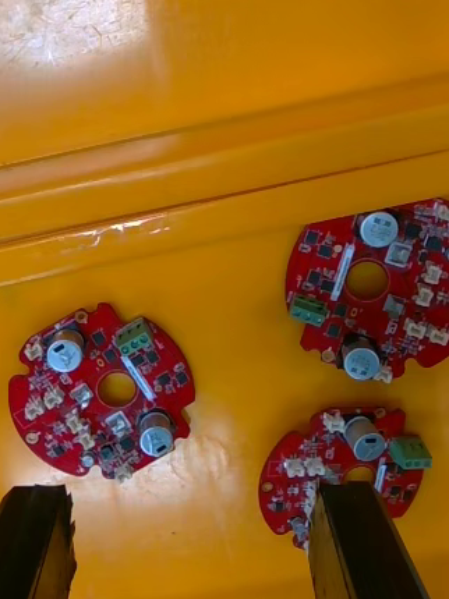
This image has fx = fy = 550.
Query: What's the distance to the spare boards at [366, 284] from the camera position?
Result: approximately 266 mm
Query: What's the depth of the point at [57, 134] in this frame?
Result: approximately 238 mm
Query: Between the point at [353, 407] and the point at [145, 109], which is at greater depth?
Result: the point at [353, 407]
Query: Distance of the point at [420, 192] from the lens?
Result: approximately 188 mm
